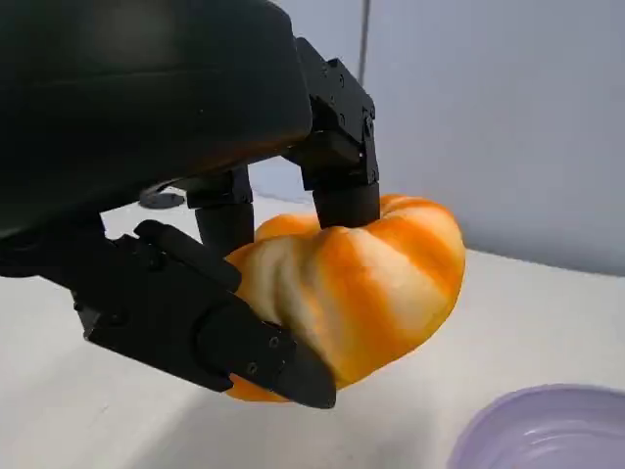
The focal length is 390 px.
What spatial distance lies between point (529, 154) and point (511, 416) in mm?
277

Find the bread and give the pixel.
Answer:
(352, 288)

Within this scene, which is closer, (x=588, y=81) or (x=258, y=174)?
(x=588, y=81)

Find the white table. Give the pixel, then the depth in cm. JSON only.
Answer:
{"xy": [68, 412], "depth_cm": 22.0}

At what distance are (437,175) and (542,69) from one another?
140 mm

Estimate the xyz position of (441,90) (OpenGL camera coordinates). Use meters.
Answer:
(0.131, 0.147, -0.390)

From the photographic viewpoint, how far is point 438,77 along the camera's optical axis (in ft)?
1.26

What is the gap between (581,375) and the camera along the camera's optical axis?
0.27 metres

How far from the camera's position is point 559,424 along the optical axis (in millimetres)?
211

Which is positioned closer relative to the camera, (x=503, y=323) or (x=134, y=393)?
(x=134, y=393)

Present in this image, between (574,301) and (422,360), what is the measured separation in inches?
7.48

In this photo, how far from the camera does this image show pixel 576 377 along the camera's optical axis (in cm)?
26.8

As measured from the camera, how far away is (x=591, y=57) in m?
0.33

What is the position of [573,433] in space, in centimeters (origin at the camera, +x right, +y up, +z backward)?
(14.4, -11.0, -20.7)

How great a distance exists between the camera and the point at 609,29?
31.7 cm

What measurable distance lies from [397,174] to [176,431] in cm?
34.8

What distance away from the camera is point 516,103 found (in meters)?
0.37

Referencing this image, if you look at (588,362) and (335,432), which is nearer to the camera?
(335,432)

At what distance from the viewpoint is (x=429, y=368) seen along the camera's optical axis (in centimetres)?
26.9
